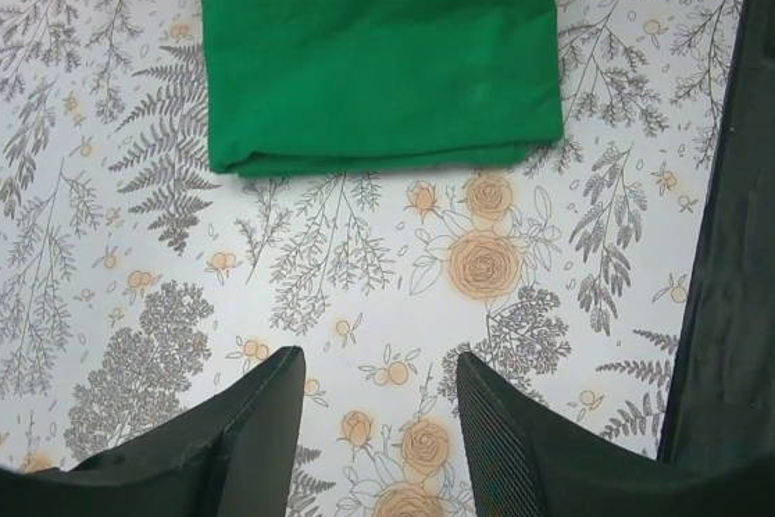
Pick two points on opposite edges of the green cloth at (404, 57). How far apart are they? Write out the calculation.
Real span ≈ 20.0 cm
Edges: (206, 67), (556, 51)
Span in the image = sqrt((556 - 206)^2 + (67 - 51)^2) = 350 px
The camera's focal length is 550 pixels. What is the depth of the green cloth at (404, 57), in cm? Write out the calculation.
Depth = focal length * real span / span in the image = 550 * 20.0 / 350 = 31.4 cm
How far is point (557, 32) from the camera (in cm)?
32.8
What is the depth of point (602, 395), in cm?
28.4
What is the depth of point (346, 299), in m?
0.32
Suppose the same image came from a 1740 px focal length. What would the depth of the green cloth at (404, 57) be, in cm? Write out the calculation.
Depth = focal length * real span / span in the image = 1740 * 20.0 / 350 = 99.4 cm
